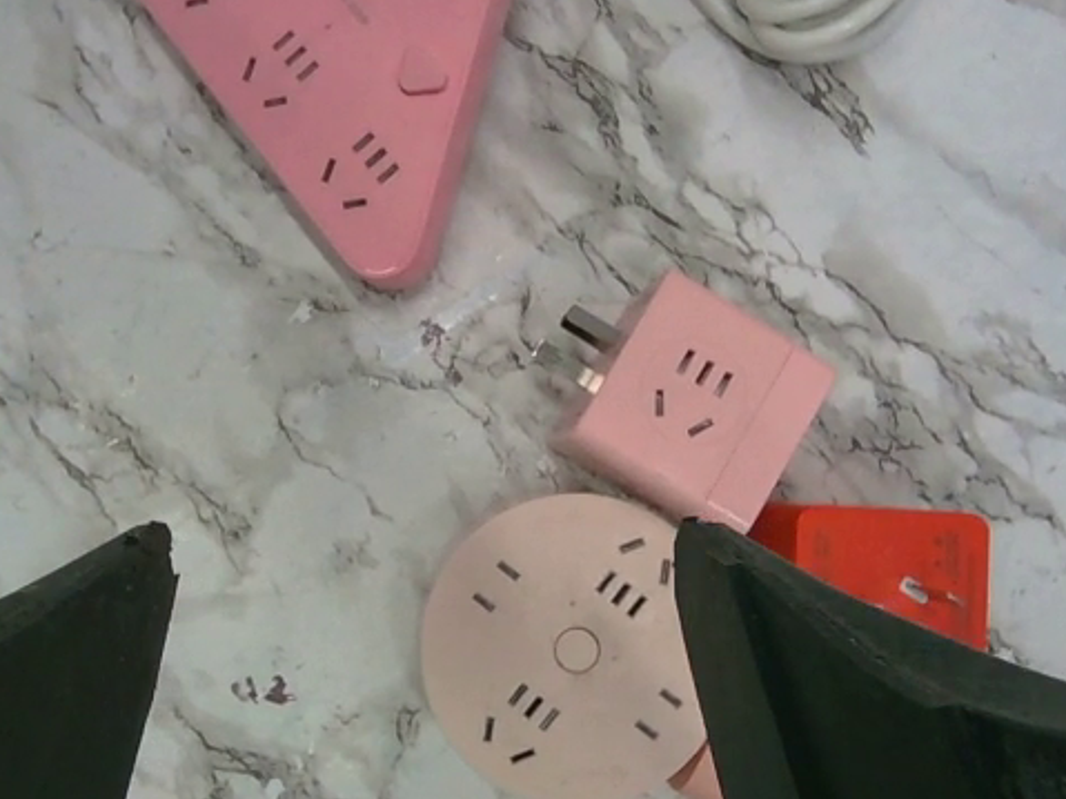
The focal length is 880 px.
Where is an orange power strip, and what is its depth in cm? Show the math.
Position in the image: (918, 564)
Opposite edges: (792, 505), (988, 586)
Span in the image = √((988 − 792)² + (586 − 505)²) = 212 px
Physical span ≈ 6.2 cm
Depth = focal length × physical span / span in the image = 880 × 6.2 / 212 = 25.7 cm
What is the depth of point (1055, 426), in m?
0.314
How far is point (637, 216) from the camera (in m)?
0.313
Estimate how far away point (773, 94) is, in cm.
31.6
